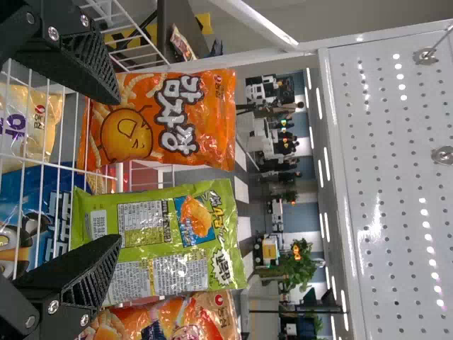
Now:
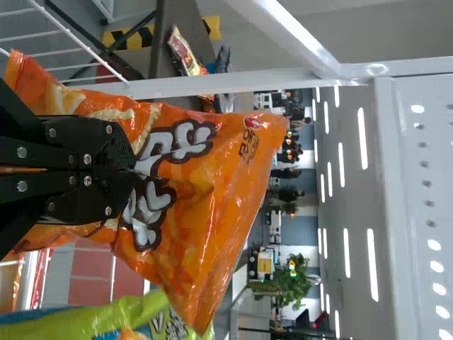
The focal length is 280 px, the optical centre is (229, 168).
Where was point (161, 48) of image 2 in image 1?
[165, 45]
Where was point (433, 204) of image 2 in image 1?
[352, 116]
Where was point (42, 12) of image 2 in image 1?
[132, 25]
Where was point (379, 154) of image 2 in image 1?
[322, 92]
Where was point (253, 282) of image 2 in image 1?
[260, 269]
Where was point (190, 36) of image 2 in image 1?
[187, 33]
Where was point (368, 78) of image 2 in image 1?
[314, 50]
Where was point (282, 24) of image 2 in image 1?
[259, 22]
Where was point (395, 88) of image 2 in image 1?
[329, 54]
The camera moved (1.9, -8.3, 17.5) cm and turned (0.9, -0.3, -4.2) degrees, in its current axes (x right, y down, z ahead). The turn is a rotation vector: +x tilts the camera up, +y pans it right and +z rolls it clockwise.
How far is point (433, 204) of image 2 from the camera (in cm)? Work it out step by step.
In image 1: (352, 116)
Lens distortion: small
Corrected for the turn = (352, 116) rotated by (-0.9, 0.3, 4.2) degrees = (357, 130)
Shift in x = 357 − 433 = -76 px
Pixels from centre = 357 − 229 = 128 px
Depth = (focal length × move right − pixels from centre × move ahead) / shift = (280 × 1.9 − 128 × 17.5) / (-76) = (532 − 2240) / (-76) = -1708 / (-76) = 22.5 cm
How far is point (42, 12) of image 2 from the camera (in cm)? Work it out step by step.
In image 1: (132, 25)
Lens distortion: small
Corrected for the turn = (132, 25) rotated by (-0.9, 0.3, 4.2) degrees = (145, 24)
Shift in x = 145 − 42 = 103 px
Pixels from centre = 145 − 229 = -84 px
Depth = (focal length × move right − pixels from centre × move ahead) / shift = (280 × 1.9 − (-84) × 17.5) / 103 = (532 − (-1470)) / 103 = 2002 / 103 = 19.4 cm
